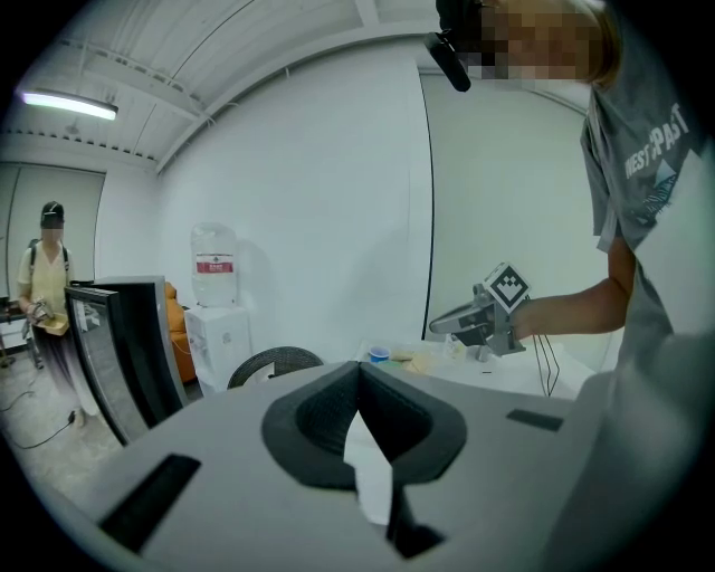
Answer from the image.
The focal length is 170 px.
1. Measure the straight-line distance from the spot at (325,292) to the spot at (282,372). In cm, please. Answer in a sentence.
I'd say 51.6 cm.
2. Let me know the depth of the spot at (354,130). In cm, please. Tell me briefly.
Looks like 65.9 cm.
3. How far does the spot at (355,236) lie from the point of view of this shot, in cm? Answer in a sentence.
It's roughly 70.4 cm from the lens.
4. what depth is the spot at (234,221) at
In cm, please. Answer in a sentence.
It's about 92.6 cm away.
